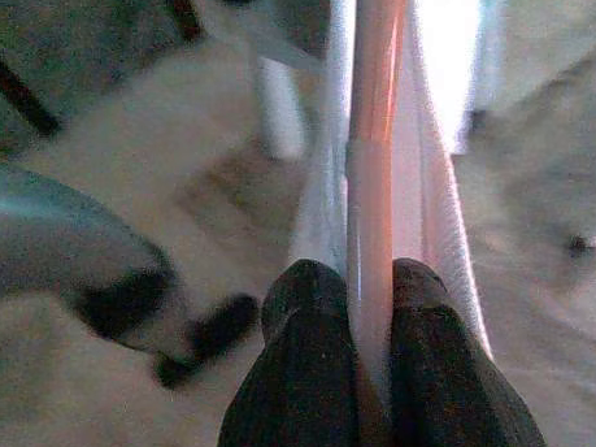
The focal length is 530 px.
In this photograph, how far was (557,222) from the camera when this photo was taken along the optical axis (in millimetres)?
840

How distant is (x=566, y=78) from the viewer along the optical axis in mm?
948

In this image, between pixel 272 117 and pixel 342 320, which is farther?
pixel 272 117

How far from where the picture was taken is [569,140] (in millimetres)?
895

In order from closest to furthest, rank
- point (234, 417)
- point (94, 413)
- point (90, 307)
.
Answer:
point (234, 417) → point (90, 307) → point (94, 413)

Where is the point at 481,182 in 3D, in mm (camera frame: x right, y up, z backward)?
(313, 69, -888)

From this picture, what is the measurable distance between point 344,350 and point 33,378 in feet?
3.162

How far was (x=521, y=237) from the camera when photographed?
2.750ft

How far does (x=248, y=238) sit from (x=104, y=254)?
1.575 feet

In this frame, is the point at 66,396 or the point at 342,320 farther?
the point at 66,396

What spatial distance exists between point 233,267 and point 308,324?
32.00 inches

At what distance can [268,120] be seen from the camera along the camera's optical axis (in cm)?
88.2

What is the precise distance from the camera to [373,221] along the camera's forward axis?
77 mm

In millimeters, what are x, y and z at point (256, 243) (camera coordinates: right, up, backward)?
(-69, -35, -884)

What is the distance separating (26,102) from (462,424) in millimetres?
1110

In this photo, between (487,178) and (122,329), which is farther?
(487,178)

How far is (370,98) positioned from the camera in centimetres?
8.3

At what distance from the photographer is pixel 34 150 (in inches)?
40.73

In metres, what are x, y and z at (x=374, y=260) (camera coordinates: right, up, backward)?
(0.011, -0.005, -0.074)

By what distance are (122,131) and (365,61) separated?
3.322ft

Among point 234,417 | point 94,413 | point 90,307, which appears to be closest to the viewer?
point 234,417

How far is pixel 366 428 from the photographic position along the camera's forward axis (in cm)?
6.4

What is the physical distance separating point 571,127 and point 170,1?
0.770 meters
